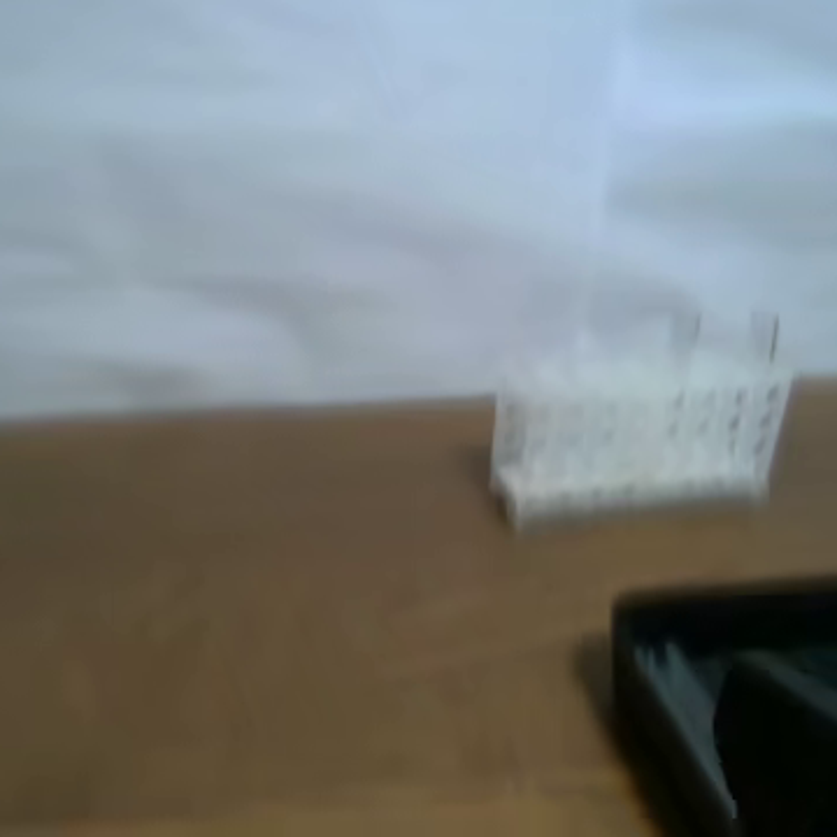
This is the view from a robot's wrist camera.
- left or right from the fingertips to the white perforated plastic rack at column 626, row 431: Right
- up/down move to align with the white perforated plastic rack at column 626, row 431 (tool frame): 145 millimeters down
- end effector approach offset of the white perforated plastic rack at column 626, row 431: 364 millimeters
